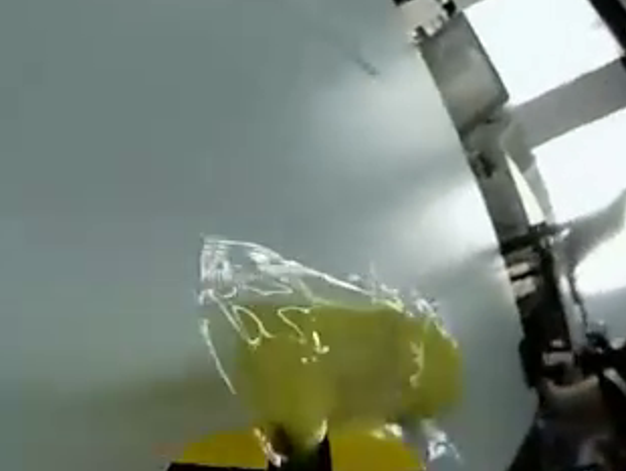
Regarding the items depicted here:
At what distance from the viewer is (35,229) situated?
0.134 m

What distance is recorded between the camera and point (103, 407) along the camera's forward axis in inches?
5.22

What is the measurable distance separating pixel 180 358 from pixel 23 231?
0.083 metres

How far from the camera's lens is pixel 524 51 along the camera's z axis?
4099mm

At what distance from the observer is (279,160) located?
288 millimetres

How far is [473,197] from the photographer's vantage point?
0.828m

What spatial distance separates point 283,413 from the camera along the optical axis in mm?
106

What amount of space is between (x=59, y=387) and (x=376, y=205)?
320 mm

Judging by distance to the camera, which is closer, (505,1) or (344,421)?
(344,421)

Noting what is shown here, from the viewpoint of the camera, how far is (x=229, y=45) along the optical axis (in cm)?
28.8

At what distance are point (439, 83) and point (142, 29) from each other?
1.346 metres

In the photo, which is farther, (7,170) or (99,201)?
(99,201)

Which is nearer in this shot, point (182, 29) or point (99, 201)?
point (99, 201)

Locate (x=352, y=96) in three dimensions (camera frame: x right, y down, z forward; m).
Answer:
(0.044, -0.155, 0.457)

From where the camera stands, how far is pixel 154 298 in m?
0.170

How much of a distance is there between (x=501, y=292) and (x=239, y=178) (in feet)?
2.182

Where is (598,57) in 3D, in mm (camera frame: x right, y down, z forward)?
(3158, -1916, 3623)
